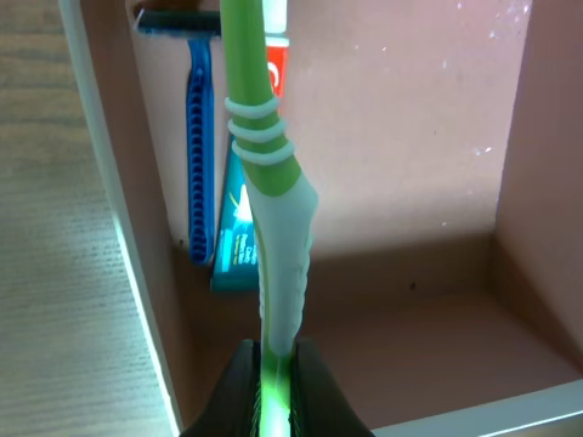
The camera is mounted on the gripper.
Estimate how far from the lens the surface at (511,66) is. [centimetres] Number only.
20
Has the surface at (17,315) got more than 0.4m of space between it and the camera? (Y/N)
N
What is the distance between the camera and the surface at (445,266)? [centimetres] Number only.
25
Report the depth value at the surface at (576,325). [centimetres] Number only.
20
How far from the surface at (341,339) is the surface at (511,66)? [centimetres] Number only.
17
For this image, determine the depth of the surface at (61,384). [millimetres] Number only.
221
